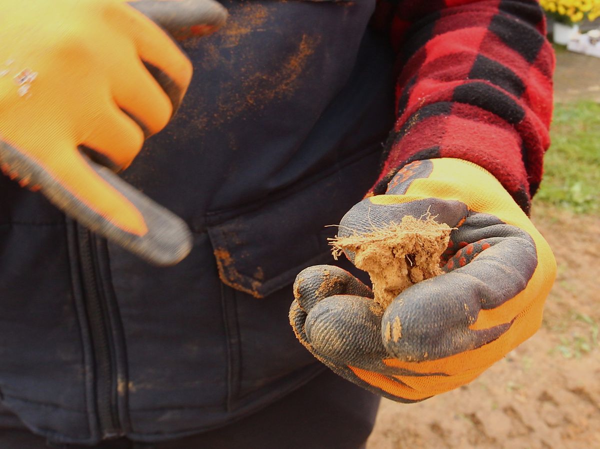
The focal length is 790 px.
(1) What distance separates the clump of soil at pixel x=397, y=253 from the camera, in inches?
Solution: 13.0 inches
